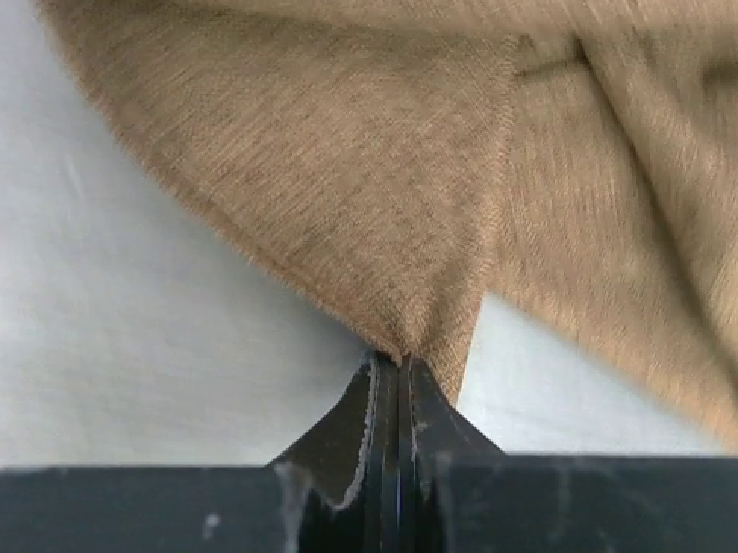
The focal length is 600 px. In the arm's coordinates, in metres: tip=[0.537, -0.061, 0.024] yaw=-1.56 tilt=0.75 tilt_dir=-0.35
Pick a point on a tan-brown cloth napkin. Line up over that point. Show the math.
Tan-brown cloth napkin: at (625, 131)
Going straight down, the gripper lands at: (391, 366)
Offset right in the image ~ 0.062 m
Offset up in the image ~ 0.060 m
Image right, in the arm's axes = (cos(yaw), sin(yaw)) = (cos(-1.56), sin(-1.56)) = (0.011, -1.000)
Image up, in the arm's axes = (-sin(yaw), cos(yaw)) = (1.000, 0.011)
Move = offset right * image right + offset up * image up = 0.062 * (0.011, -1.000) + 0.060 * (1.000, 0.011) = (0.061, -0.061) m
Goal = tip + move = (0.537, -0.061) + (0.061, -0.061) = (0.598, -0.122) m
Length of the move = sqrt(0.061**2 + (-0.061)**2) = 0.086 m
Already lined up (within 0.02 m)? 0.086 >= 0.02, so no
